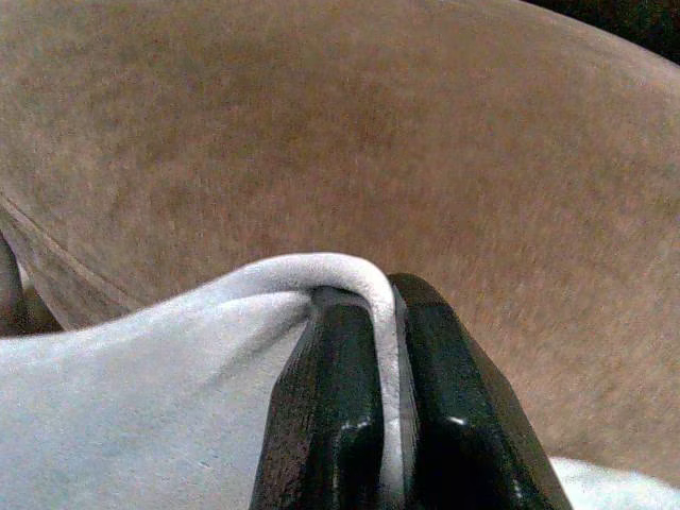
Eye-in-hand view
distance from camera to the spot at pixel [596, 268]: 15.2cm
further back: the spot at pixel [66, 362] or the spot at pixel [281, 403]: the spot at pixel [66, 362]
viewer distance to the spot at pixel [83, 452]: 10.6cm
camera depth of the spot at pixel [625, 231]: 16.2cm
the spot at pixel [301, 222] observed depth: 13.7cm
